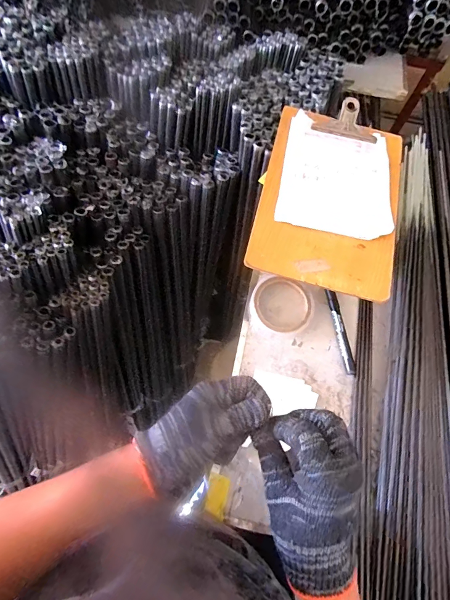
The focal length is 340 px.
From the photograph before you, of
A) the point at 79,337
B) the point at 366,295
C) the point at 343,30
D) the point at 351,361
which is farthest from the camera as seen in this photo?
the point at 343,30

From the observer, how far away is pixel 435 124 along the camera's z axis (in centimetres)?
66.7

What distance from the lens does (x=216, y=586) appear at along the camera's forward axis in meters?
0.290

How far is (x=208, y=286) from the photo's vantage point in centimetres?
90.7

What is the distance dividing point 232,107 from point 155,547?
0.691 meters

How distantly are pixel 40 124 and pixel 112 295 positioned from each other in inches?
14.39

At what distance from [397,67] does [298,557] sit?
90.2 cm

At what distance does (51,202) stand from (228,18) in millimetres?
492

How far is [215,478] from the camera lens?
456 millimetres

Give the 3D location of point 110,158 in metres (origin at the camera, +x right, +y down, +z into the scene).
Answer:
(-0.229, -0.285, 0.686)

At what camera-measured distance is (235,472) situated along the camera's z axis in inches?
18.18

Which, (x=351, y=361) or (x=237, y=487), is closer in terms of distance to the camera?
(x=237, y=487)

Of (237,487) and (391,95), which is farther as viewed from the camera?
(391,95)

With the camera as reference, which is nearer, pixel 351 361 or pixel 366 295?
pixel 366 295

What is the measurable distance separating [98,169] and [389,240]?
21.72 inches

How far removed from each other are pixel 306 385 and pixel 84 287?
1.304 feet

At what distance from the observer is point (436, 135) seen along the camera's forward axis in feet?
2.173

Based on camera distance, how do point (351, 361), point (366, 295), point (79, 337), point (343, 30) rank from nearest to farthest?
point (366, 295)
point (351, 361)
point (79, 337)
point (343, 30)

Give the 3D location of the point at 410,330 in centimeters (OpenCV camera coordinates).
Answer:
(27.8, 4.6, 51.5)

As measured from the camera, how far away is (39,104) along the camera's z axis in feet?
2.259

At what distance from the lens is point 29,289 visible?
571 mm

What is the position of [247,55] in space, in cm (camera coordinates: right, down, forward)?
(4.5, -48.6, 67.8)

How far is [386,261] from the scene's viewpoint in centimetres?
45.6
